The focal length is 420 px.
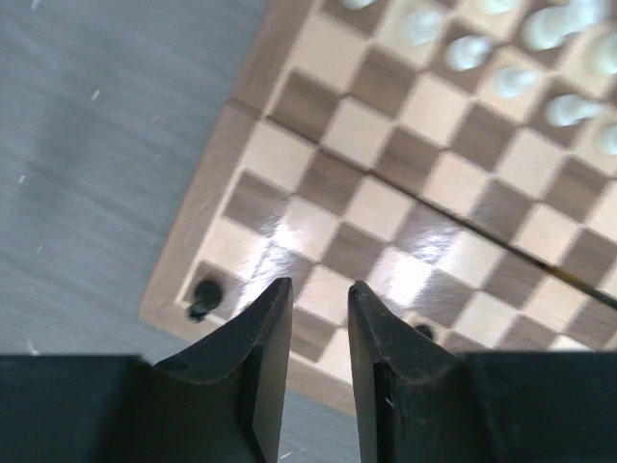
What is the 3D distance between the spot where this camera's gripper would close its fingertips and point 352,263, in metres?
0.095

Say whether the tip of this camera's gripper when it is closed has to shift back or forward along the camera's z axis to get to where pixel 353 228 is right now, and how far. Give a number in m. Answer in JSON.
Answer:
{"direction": "forward", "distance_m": 0.087}

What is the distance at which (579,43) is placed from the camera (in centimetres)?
20.6

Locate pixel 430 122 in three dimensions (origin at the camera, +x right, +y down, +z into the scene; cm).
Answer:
(6.5, -5.8, 21.9)

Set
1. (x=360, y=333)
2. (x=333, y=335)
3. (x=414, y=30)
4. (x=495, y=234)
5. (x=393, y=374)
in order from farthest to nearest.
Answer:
(x=333, y=335) → (x=495, y=234) → (x=414, y=30) → (x=360, y=333) → (x=393, y=374)

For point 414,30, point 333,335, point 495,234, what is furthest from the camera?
point 333,335

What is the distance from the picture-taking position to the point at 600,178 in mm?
222

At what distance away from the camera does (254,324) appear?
9.9 cm

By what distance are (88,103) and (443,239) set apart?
0.224 metres

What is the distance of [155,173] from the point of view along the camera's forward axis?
26.1cm

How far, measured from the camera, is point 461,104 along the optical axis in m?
0.217

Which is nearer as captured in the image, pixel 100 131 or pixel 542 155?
pixel 542 155

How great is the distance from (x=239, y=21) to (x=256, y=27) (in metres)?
0.010

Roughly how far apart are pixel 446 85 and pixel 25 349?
32.5 centimetres

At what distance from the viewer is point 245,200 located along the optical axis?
23.5 centimetres

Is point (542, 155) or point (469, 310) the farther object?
point (469, 310)

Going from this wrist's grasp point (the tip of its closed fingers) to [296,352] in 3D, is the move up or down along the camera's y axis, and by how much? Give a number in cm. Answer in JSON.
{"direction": "down", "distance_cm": 5.5}

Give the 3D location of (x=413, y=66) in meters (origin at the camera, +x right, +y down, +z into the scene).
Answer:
(0.054, -0.085, 0.213)

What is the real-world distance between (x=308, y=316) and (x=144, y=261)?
0.375ft

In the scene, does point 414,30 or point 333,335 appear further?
point 333,335

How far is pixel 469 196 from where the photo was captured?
0.747 ft

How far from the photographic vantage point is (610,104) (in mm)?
212

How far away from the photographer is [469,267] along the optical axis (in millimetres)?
239

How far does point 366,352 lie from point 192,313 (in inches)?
6.66

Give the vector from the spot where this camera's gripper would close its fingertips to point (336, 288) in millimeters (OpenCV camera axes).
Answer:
(14, 14, 97)

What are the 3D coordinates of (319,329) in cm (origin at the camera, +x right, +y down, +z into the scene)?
(0.7, 6.0, 25.4)

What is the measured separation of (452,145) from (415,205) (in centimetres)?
3.8
